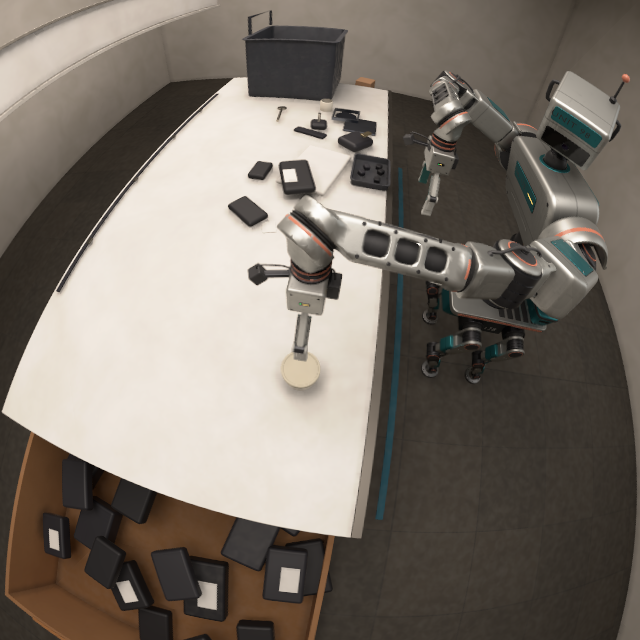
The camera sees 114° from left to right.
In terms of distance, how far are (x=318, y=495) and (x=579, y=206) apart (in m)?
0.98

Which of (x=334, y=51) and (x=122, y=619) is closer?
(x=122, y=619)

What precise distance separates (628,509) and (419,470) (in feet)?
5.61

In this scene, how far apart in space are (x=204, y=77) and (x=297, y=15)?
1.69m

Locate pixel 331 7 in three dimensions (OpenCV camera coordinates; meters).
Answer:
(0.141, -3.830, 2.614)

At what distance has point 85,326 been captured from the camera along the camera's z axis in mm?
877

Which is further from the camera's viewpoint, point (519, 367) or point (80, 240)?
point (80, 240)

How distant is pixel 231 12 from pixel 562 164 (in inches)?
178.38

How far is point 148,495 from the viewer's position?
1.01m

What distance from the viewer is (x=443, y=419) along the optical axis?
1501 millimetres

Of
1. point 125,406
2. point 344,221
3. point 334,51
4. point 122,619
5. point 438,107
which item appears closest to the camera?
point 344,221

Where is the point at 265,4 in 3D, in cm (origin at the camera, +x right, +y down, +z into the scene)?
(-68.8, -398.5, 262.3)

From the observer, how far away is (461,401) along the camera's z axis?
1551 millimetres

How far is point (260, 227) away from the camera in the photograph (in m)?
1.11

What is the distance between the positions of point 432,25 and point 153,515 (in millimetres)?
5199

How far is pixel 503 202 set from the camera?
96.42 inches

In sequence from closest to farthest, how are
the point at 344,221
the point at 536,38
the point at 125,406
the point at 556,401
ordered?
1. the point at 344,221
2. the point at 125,406
3. the point at 556,401
4. the point at 536,38

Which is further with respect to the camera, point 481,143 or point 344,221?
point 481,143

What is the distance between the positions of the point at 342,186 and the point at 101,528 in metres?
1.81

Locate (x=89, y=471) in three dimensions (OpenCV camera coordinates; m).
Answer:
(-0.975, 0.641, 1.009)

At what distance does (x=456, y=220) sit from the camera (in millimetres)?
2242

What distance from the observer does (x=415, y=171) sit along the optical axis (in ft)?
8.30

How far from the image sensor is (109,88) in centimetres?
256.4
